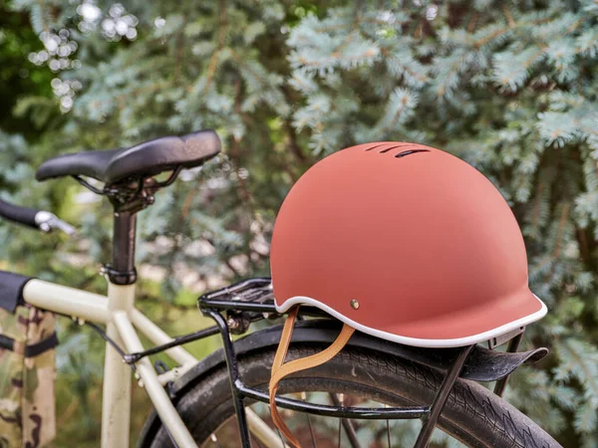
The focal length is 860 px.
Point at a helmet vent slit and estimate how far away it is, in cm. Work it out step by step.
Position in the image: (410, 152)
Endpoints: (395, 155), (427, 149)
Apparent size = √((427 - 395)² + (155 - 149)²) = 33 px
True size ≈ 3.5 cm
Distance = focal length · true size / apparent size = 860 · 3.5 / 33 = 91.2 cm
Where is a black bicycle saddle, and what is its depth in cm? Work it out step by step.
Position in the image: (135, 159)
Endpoints: (35, 173), (218, 145)
Apparent size = √((218 - 35)² + (173 - 145)²) = 185 px
True size ≈ 24.3 cm
Distance = focal length · true size / apparent size = 860 · 24.3 / 185 = 113.0 cm
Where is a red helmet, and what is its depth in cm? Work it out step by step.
Position in the image: (403, 248)
Endpoints: (279, 212), (544, 306)
Apparent size = √((544 - 279)² + (306 - 212)²) = 281 px
True size ≈ 29.3 cm
Distance = focal length · true size / apparent size = 860 · 29.3 / 281 = 89.7 cm
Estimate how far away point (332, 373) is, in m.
1.02
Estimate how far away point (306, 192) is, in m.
0.95
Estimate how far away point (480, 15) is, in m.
1.53
